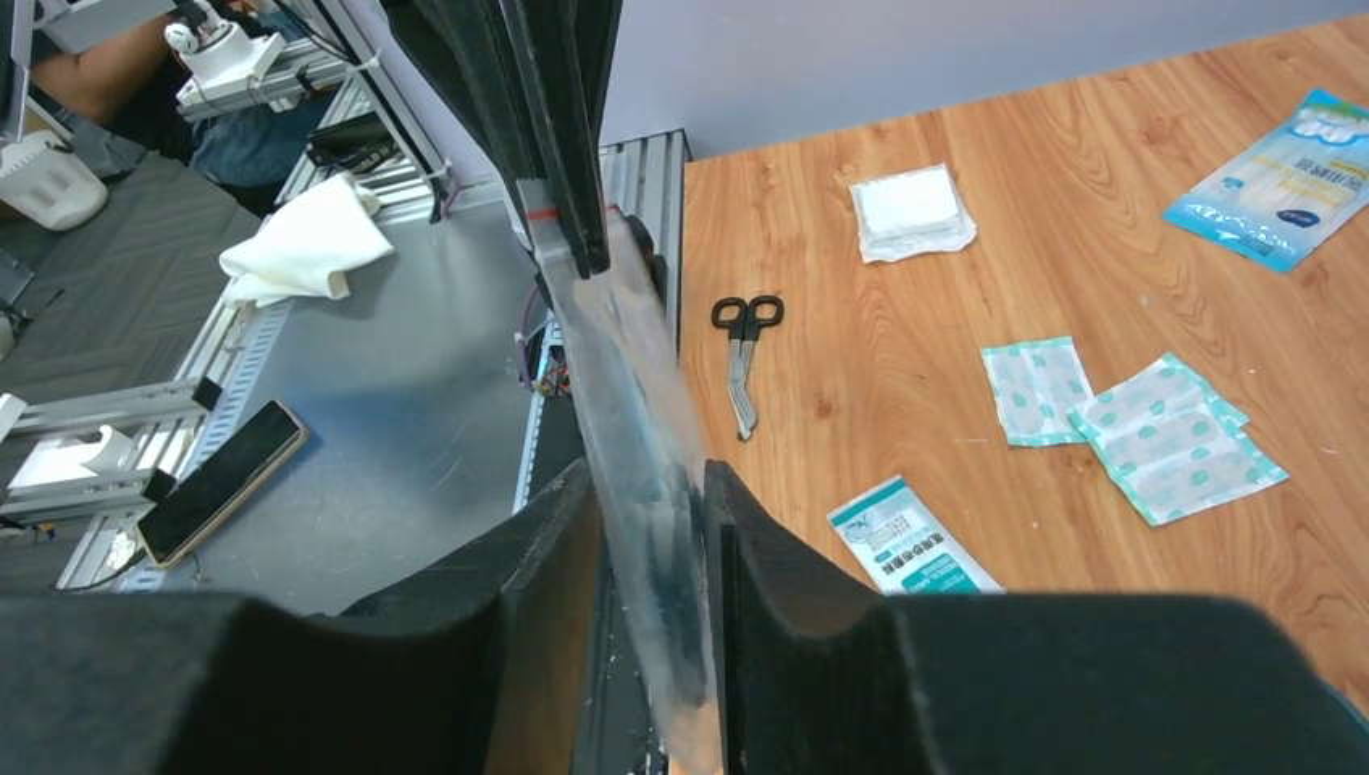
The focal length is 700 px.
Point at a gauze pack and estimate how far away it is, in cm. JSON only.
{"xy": [912, 210], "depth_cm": 60.8}
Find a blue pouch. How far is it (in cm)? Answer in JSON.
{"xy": [1292, 178], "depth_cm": 52.3}
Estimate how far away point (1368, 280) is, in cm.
47.0
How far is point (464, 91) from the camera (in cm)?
13.7
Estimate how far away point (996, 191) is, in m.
0.61
